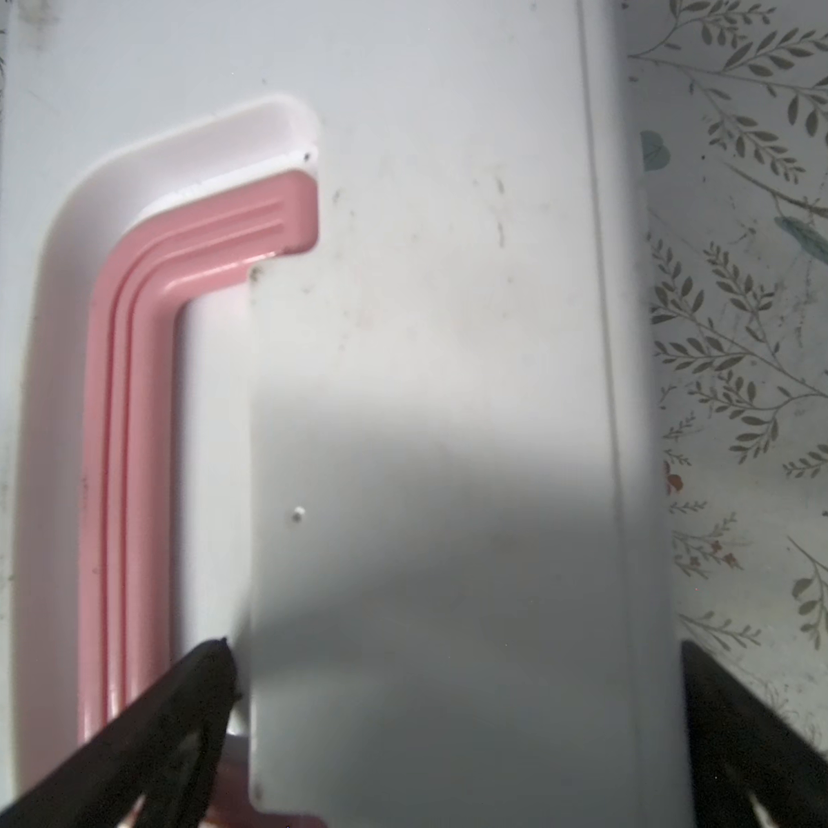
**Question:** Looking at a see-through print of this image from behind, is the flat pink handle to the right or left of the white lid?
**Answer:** right

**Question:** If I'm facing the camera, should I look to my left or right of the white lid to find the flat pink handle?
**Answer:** right

